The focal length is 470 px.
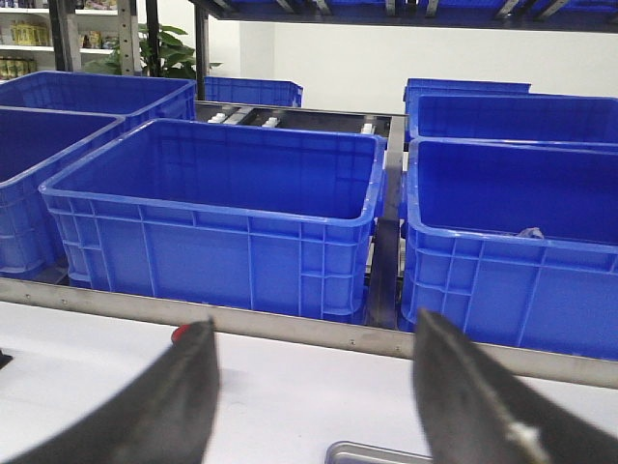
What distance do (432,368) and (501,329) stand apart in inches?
20.48

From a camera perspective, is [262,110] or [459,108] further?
[262,110]

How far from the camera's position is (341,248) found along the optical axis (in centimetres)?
55.6

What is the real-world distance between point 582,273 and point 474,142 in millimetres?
323

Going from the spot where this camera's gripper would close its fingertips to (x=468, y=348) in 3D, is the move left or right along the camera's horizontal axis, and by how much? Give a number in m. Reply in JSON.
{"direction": "right", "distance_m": 0.029}

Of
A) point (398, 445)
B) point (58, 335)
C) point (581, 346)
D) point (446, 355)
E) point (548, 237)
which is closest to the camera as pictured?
point (446, 355)

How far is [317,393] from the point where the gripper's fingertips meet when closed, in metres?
0.443

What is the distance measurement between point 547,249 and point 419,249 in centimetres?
12.9

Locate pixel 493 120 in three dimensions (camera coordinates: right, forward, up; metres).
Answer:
(0.405, 1.033, 0.217)

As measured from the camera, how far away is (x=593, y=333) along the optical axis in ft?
1.783

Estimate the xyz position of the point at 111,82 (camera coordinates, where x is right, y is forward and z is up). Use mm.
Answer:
(-482, 1186, 342)

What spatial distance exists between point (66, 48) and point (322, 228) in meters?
1.166

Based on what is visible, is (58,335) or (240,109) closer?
(58,335)

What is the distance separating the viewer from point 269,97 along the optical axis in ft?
7.166

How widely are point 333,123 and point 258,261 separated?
0.952 m

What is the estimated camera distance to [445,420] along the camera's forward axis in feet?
0.303

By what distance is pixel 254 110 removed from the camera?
4.863 feet

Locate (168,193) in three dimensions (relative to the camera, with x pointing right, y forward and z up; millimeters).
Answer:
(-260, 901, 52)

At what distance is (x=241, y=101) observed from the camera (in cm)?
221.5

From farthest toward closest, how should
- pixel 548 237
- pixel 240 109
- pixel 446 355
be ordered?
pixel 240 109
pixel 548 237
pixel 446 355

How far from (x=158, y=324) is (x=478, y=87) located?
145.0 cm

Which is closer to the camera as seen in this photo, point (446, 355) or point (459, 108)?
point (446, 355)

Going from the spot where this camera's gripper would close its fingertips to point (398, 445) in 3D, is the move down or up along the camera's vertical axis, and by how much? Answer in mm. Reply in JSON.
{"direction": "down", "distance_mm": 186}

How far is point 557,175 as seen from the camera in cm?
76.6

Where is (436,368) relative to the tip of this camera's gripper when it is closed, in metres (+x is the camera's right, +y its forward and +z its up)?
(0.023, -0.021, 0.002)

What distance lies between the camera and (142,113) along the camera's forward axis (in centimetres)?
92.0

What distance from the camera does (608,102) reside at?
98.1 cm
